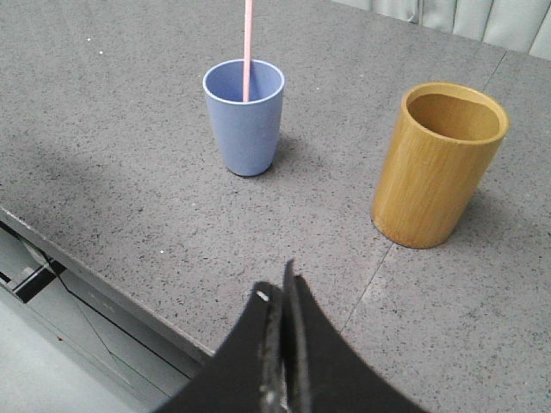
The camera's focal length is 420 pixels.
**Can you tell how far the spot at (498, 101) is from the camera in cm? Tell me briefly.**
The depth is 57.3cm.

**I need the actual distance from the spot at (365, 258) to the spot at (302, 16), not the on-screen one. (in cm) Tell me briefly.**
Around 50.7cm, point to point.

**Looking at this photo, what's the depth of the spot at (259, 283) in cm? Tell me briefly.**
Estimated at 11.3cm.

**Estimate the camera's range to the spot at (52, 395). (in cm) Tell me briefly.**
Somewhere near 106.1cm.

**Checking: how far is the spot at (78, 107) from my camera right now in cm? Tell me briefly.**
Around 55.2cm.

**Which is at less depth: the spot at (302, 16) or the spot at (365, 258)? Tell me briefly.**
It looks like the spot at (365, 258) is nearer.

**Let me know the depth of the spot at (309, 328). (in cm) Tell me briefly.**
Around 8.6cm.

